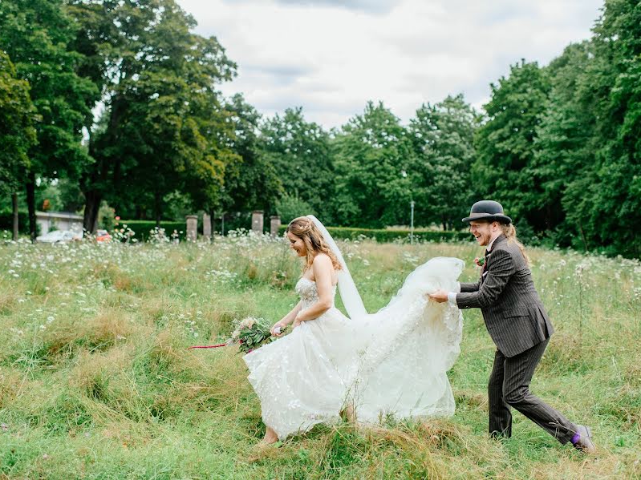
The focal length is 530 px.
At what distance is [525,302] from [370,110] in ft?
153

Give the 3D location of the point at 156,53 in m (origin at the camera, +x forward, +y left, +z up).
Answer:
(26.59, 8.30, 9.44)

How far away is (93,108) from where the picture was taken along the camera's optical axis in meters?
27.0

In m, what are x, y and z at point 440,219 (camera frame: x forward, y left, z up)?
(43.18, -9.73, 1.64)

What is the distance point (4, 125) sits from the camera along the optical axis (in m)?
19.0

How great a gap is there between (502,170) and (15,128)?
86.1ft

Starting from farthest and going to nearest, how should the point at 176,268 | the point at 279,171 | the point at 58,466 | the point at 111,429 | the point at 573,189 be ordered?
the point at 279,171, the point at 573,189, the point at 176,268, the point at 111,429, the point at 58,466

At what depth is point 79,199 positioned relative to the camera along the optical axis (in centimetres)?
6547

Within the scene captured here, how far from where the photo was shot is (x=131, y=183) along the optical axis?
27.5m

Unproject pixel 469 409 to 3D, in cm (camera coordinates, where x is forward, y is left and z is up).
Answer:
(549, -154, -176)

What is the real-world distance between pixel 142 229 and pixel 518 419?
115 feet

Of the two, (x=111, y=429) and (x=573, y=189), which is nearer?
(x=111, y=429)

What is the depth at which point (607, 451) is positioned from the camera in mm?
4297

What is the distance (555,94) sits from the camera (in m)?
30.3

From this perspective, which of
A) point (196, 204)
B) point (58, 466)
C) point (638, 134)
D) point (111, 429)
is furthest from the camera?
point (196, 204)

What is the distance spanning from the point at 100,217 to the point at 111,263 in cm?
4834

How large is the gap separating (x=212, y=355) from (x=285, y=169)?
4214cm

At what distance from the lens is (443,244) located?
15989 mm

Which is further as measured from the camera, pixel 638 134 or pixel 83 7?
pixel 83 7

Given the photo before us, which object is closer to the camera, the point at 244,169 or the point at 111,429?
the point at 111,429

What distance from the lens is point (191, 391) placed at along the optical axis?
5.36 metres

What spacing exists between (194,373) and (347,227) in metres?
35.5

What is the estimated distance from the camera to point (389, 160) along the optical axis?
1784 inches
